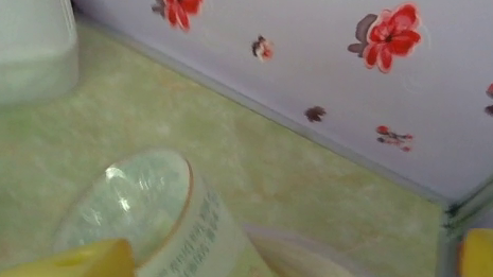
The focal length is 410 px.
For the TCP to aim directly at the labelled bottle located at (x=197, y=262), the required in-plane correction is 4 cm to the left and 5 cm down.
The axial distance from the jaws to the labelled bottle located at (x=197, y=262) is 4 cm.
